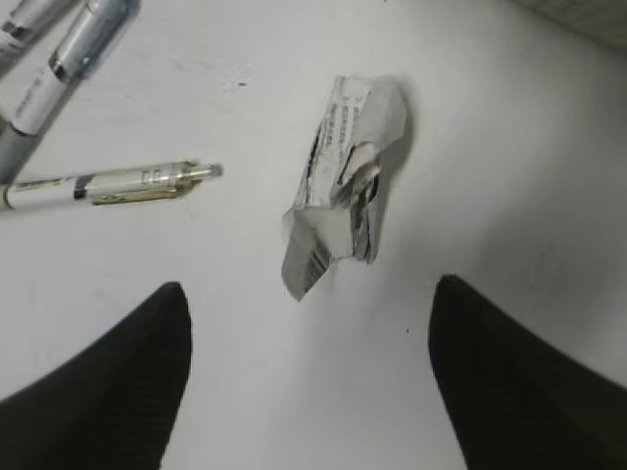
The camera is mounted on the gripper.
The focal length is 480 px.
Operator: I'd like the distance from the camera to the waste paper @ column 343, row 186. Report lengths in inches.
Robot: I'd say 6.8 in.
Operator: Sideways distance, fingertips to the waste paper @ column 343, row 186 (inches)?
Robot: 0.5 in to the right, roughly.
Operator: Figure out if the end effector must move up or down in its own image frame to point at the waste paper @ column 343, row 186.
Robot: The answer is up.
